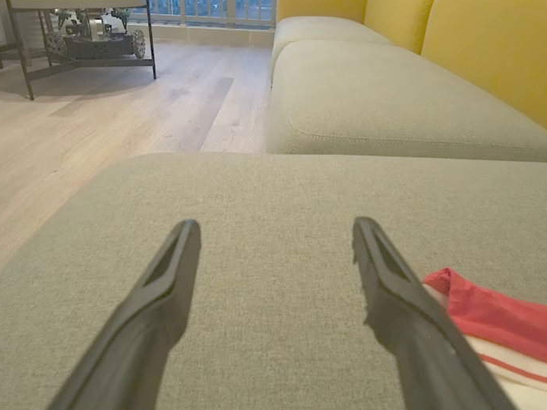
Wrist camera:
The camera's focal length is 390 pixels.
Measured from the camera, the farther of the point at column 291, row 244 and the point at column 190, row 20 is the point at column 190, row 20.
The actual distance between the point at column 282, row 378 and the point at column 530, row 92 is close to 0.950 m.
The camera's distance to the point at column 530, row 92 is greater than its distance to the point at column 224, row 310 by 0.599 m.
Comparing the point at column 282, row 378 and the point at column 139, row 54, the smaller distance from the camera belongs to the point at column 282, row 378.
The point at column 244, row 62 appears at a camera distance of 2.670 m.
